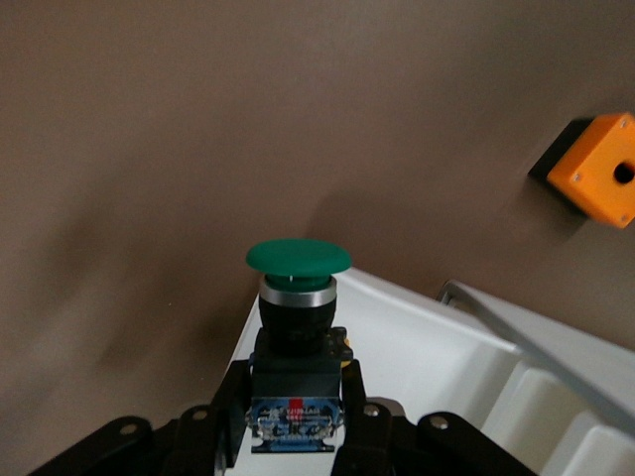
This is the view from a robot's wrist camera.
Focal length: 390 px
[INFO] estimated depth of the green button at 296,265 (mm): 131
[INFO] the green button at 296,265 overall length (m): 0.036
